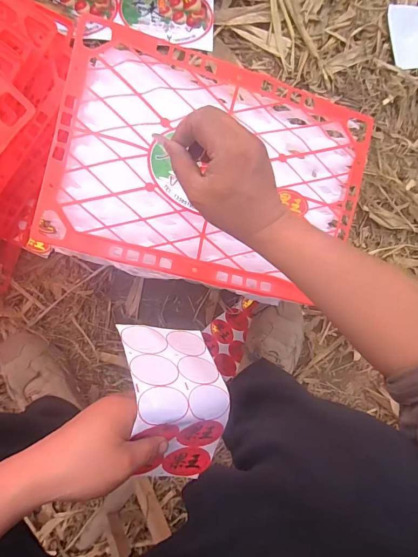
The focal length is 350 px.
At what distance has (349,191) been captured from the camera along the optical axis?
513mm

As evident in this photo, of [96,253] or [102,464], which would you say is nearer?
[102,464]

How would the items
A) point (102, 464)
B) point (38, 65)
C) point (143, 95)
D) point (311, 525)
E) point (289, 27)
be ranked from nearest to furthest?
point (311, 525)
point (102, 464)
point (143, 95)
point (38, 65)
point (289, 27)

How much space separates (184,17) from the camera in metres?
0.63

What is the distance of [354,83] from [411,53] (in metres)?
0.12

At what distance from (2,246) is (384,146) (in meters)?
0.72

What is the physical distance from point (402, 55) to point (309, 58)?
0.18m

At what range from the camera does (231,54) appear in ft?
2.12

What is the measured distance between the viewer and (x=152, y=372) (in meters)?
0.36

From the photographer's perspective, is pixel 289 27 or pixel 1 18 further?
pixel 289 27

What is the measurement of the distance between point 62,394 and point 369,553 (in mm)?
543

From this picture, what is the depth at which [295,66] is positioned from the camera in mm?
655

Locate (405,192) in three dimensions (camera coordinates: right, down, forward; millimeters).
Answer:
(377, -164, 676)

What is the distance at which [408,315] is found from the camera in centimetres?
30.2

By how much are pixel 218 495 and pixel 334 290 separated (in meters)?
0.23

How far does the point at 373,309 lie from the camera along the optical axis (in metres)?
0.32

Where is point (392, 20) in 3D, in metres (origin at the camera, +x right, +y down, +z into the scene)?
(0.344, -0.484, 0.661)

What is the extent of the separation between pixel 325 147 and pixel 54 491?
1.656ft

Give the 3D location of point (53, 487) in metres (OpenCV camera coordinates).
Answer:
(-0.125, 0.167, 0.282)

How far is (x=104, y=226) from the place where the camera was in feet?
1.46

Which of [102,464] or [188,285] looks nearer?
[102,464]

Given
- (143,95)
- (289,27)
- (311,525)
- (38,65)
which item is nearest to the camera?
(311,525)

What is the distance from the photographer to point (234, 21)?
2.128 ft
